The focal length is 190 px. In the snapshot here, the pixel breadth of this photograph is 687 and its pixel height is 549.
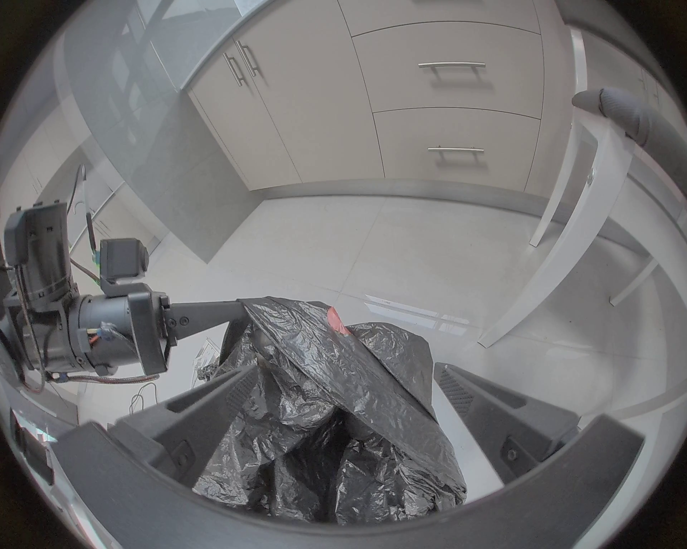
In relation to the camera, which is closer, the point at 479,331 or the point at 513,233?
the point at 479,331

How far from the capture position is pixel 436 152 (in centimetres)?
43.7

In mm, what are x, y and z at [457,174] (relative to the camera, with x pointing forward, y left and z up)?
(461, -338, 300)

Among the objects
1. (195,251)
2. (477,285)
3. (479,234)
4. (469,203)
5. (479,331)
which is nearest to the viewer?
(479,331)

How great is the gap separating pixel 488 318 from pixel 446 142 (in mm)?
465

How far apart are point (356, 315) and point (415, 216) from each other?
39.7 centimetres

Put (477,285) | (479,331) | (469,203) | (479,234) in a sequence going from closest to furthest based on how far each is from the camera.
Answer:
(479,331), (477,285), (479,234), (469,203)

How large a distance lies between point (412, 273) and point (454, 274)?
0.367 feet

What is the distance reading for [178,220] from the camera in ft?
2.141

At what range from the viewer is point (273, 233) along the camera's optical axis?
787mm

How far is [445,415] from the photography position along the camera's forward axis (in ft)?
0.899

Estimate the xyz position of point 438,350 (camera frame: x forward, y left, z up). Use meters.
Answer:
(0.350, -0.200, -0.159)

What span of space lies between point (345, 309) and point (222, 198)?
87.1 centimetres

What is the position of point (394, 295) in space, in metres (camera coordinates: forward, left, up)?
(0.456, -0.126, -0.051)

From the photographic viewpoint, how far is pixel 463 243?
479 millimetres

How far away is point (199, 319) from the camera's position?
12.0 centimetres

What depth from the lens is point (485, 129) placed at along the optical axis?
318 mm

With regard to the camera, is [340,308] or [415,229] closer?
[340,308]

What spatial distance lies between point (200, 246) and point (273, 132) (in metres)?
0.632

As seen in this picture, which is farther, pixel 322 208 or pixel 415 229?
pixel 322 208

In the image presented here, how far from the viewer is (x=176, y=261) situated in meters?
1.029

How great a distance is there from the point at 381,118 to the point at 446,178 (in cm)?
26.0

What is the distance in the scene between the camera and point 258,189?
2.959 ft
